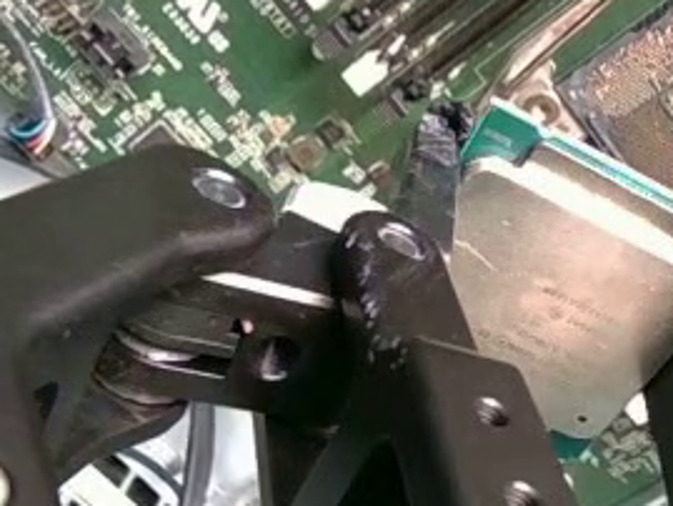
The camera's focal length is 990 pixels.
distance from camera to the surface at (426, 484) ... 3.2 in
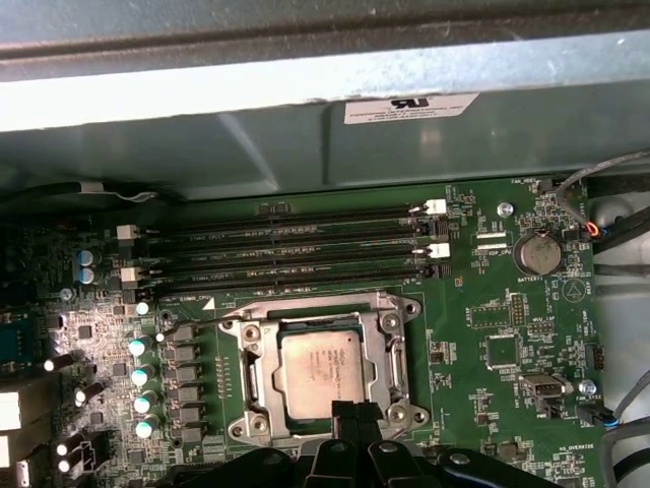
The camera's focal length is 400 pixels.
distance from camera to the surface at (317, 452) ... 4.1 in
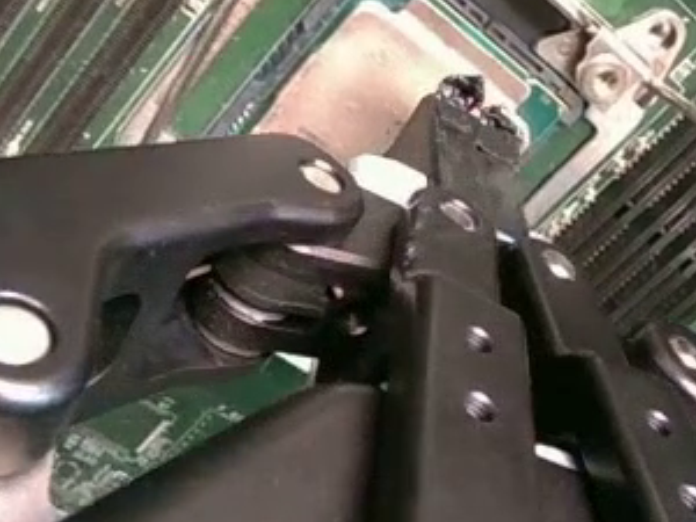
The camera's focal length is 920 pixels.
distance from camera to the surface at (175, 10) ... 6.3 in
